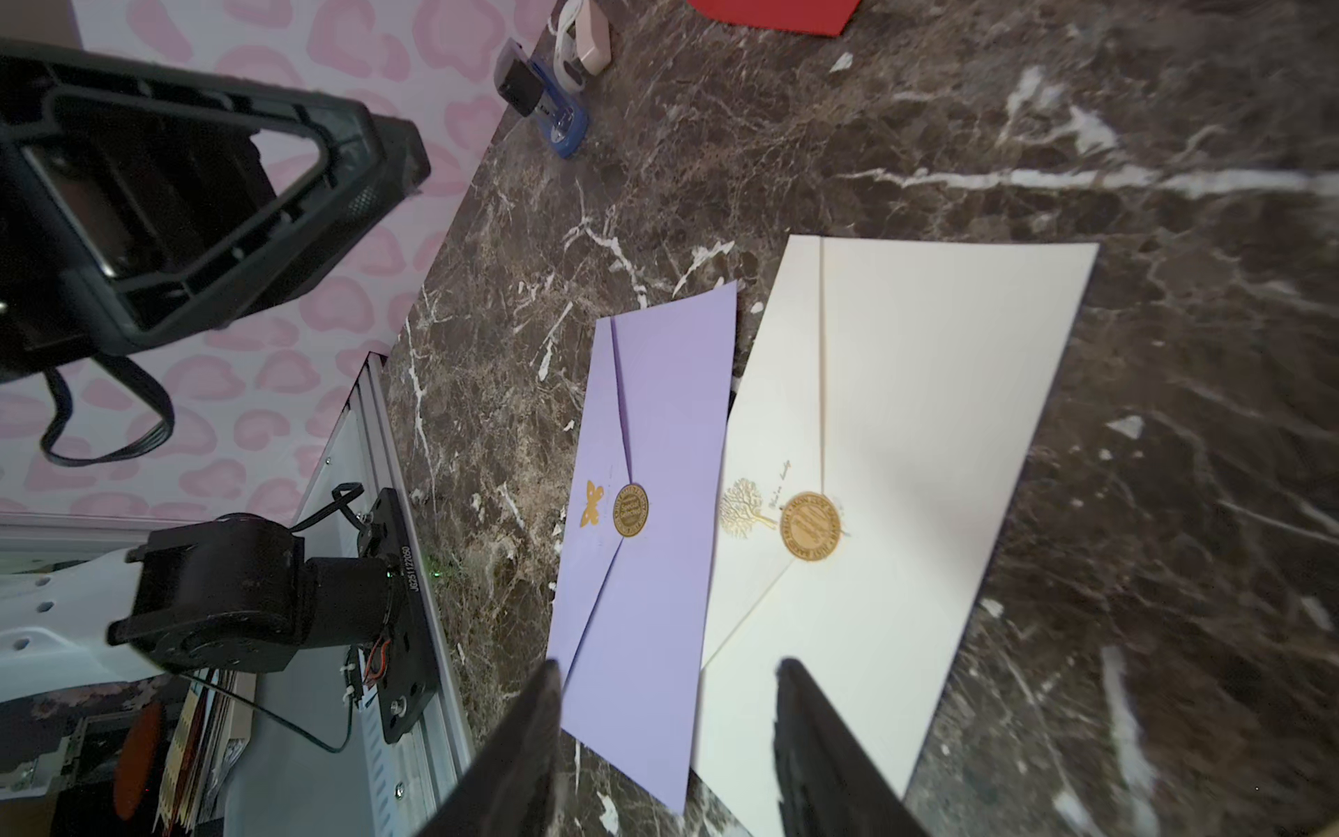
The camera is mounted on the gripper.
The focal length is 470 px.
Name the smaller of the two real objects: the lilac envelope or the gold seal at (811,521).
The gold seal

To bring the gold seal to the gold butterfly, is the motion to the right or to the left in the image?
Left

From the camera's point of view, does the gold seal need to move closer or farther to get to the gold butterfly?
Farther

